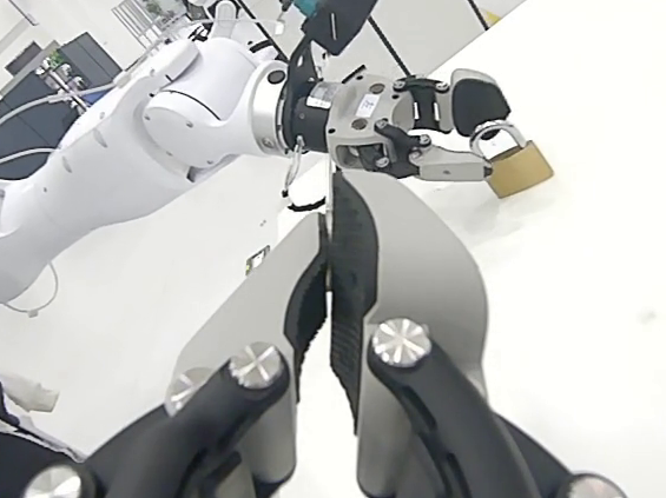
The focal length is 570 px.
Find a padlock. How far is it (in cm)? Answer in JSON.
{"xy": [521, 166], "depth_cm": 42.2}
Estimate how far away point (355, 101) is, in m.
0.43
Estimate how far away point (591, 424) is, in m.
0.28
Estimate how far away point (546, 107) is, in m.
0.49
